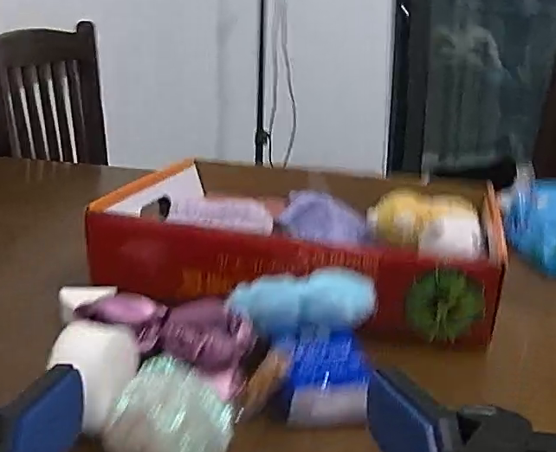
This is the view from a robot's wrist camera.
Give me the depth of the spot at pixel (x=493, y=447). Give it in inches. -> Roughly 3.4 inches.
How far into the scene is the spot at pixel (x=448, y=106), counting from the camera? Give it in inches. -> It's 84.3 inches away.
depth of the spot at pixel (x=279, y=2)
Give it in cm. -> Depth: 200.3 centimetres.
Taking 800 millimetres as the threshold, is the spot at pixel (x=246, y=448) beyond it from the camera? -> Nope.
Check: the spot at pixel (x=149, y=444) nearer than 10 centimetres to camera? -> Nope.
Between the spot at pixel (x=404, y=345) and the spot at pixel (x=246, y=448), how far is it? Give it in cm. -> Best guess: 16.2 centimetres.
